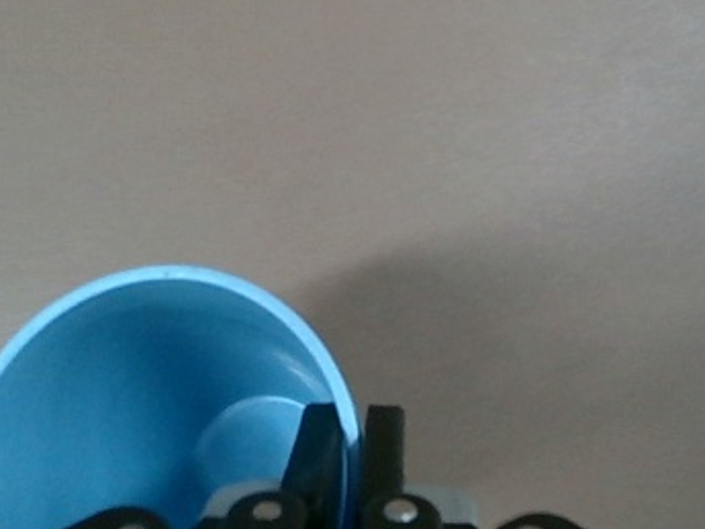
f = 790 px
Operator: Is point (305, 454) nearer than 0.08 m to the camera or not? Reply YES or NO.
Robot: NO.
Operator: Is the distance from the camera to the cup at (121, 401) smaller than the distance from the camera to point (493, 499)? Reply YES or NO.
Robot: YES.
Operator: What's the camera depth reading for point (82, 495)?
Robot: 0.178 m from the camera.
